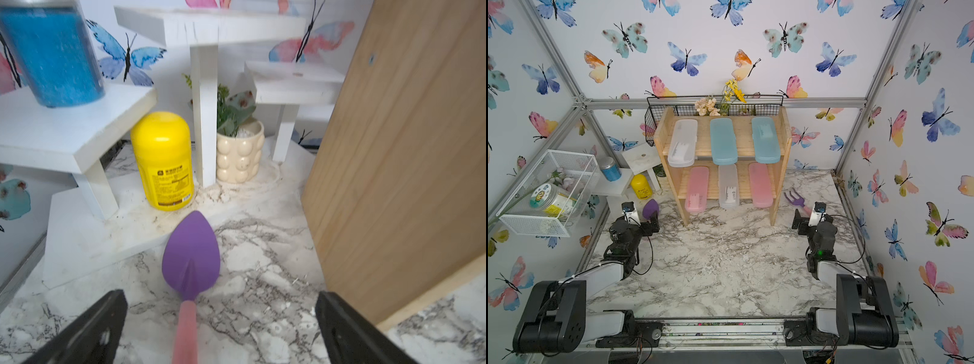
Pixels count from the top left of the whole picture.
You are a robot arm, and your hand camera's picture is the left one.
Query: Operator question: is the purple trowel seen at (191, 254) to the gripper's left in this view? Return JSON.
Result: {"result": true}
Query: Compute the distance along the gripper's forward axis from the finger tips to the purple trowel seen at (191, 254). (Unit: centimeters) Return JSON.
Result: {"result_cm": 12.7}
